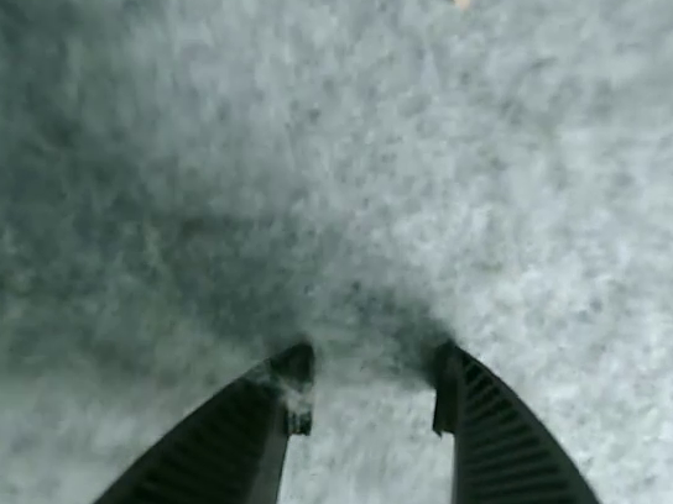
Quick one: depth of the surface at (481, 203)?
(a) 11 centimetres (b) 8 centimetres
Answer:
a
how far between the surface at (510, 1) and the surface at (406, 163)
(a) 6 centimetres (b) 4 centimetres
Answer:
b
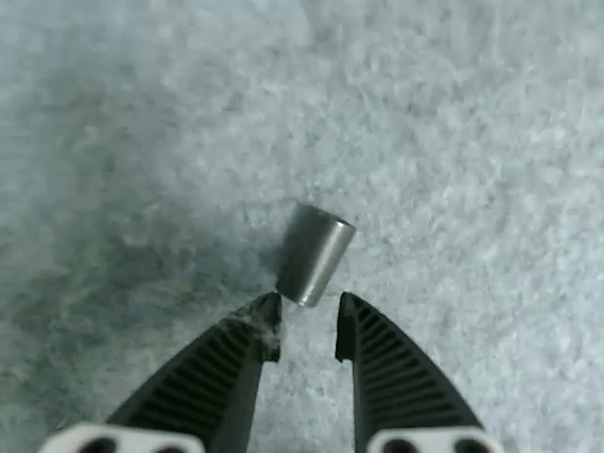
Quick one: depth of the surface at (388, 124)?
(a) 27 centimetres (b) 10 centimetres (c) 16 centimetres
Answer:
c
how far between the surface at (320, 231) and the surface at (206, 152)
In cm, please. No need to be exact.
Answer:
6 centimetres
